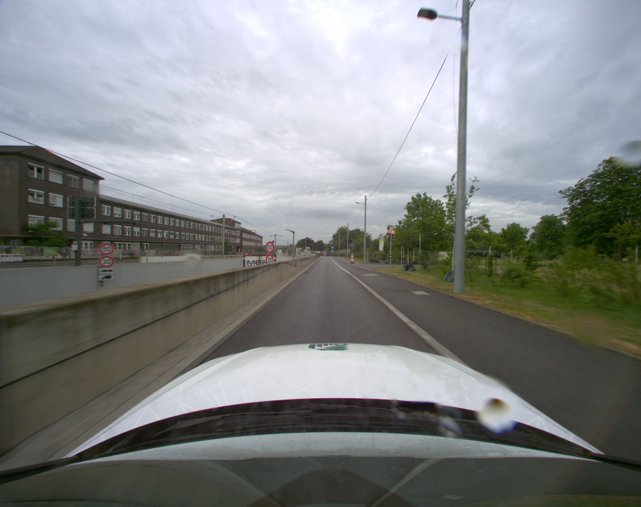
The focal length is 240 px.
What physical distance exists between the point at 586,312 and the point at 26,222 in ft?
193

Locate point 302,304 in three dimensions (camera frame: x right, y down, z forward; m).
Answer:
(-0.67, 1.54, 7.17)

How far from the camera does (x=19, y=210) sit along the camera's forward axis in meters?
34.7

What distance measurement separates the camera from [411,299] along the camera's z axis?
7.38 m

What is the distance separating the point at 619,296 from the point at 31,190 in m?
61.5

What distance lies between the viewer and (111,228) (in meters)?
50.8

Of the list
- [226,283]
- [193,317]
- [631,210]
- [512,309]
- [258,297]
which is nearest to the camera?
[193,317]

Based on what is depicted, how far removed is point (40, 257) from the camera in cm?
3467

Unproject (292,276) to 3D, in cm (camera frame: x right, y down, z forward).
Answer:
(-201, 147, 1483)

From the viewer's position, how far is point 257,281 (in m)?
7.92

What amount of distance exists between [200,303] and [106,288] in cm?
168

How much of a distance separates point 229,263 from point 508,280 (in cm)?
2654

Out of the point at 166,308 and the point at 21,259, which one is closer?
the point at 166,308

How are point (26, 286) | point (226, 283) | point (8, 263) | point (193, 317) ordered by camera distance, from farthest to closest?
point (8, 263) → point (26, 286) → point (226, 283) → point (193, 317)

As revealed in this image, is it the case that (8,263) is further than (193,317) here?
Yes

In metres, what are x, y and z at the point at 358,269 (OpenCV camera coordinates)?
(3.12, 1.57, 22.11)

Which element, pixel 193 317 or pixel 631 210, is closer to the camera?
pixel 193 317

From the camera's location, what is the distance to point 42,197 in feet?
123

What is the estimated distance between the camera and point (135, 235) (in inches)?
2261

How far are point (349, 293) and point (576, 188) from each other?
4065 cm

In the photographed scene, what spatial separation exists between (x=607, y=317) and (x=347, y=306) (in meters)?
6.02

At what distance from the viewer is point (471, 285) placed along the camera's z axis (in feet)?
35.1

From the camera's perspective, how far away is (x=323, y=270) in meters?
21.8
